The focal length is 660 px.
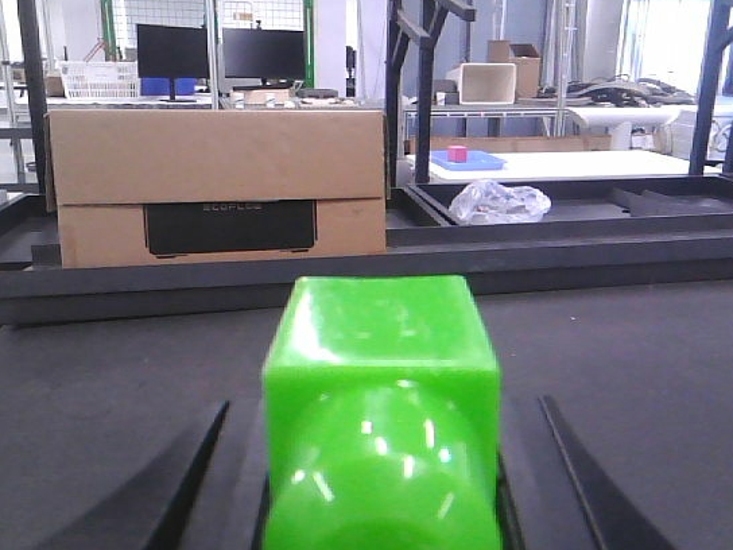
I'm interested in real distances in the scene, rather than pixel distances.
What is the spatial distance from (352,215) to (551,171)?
1.444 metres

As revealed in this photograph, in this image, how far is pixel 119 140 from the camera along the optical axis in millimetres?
885

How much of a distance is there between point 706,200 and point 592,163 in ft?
1.758

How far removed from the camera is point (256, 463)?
89 mm

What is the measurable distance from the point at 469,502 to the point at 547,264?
101.1 centimetres

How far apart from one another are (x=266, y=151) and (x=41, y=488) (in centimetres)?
51.5

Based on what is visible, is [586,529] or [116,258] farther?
[116,258]

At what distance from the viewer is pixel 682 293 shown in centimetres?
103.9

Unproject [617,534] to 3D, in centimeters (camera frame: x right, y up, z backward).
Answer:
(2.6, -2.7, -7.2)

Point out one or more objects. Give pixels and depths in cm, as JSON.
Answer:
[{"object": "cardboard box", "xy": [218, 161], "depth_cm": 91.8}, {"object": "green block", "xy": [383, 337], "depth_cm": 9.1}]

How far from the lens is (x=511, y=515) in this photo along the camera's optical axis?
0.080m

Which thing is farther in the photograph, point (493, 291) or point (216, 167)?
point (493, 291)

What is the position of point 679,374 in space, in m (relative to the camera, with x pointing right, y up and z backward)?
(0.367, -0.116, -0.788)

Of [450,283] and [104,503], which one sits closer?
[104,503]

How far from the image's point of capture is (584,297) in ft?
3.361

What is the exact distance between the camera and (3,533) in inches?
21.10

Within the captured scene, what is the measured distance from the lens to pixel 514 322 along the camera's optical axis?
0.934m

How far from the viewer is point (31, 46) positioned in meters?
1.632
